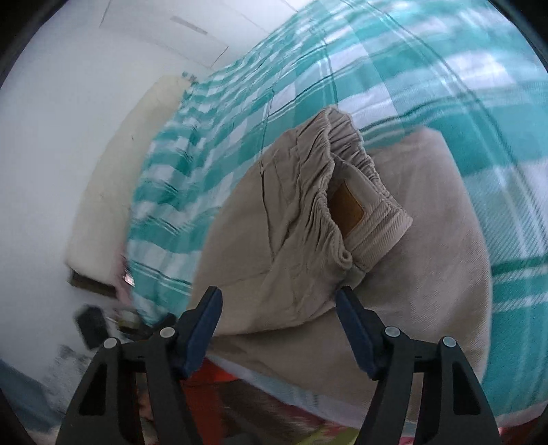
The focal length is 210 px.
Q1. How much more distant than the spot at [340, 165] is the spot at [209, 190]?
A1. about 14.5 inches

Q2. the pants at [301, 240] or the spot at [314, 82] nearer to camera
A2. the pants at [301, 240]

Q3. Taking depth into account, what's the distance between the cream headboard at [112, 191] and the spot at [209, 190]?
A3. about 32.1 inches

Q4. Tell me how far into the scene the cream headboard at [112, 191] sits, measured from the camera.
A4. about 34.3 inches

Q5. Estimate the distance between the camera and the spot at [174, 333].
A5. about 2.8 inches

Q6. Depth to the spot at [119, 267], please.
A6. about 30.6 inches

